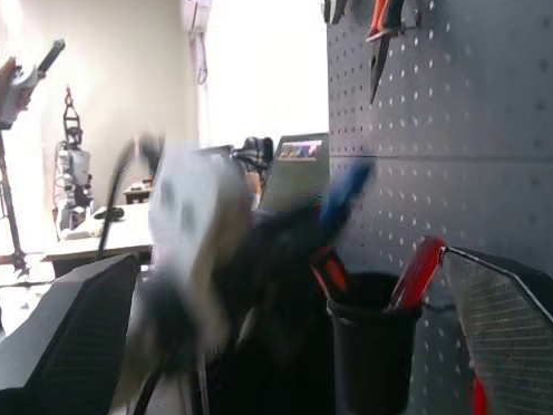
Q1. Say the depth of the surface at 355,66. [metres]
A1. 0.547 m

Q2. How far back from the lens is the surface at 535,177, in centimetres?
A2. 28.5 cm

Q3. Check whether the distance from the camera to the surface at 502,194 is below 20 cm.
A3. no

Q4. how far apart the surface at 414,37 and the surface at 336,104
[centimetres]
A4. 22.1 cm

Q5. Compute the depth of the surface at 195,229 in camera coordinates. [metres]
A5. 0.186 m

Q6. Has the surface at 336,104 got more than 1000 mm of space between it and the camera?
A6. no

